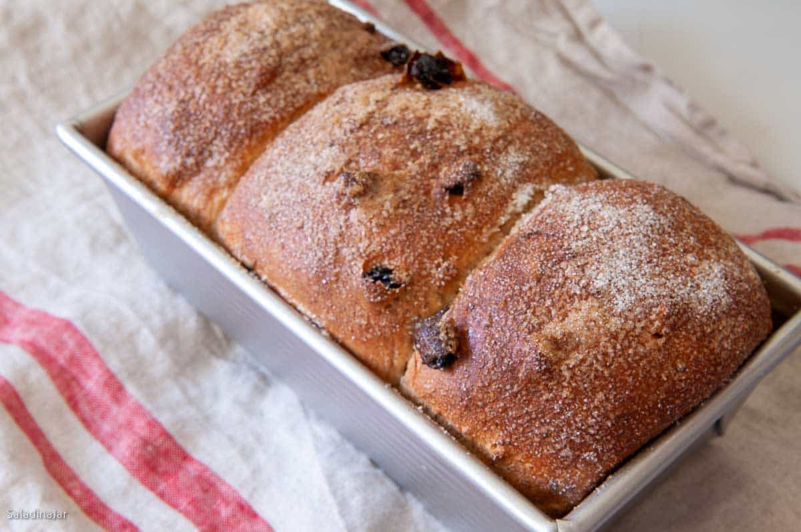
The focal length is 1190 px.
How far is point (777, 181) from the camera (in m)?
0.479
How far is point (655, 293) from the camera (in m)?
0.328
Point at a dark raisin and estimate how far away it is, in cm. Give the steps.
Pixel: (433, 71)
Opposite edges: (406, 67), (464, 75)
Span in pixels = sqrt((464 - 406)^2 + (75 - 67)^2) = 59 px
Actual span ≈ 1.9 cm
Depth = focal length * actual span / span in pixels = 1190 * 1.9 / 59 = 38.3 cm
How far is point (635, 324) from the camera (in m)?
0.324
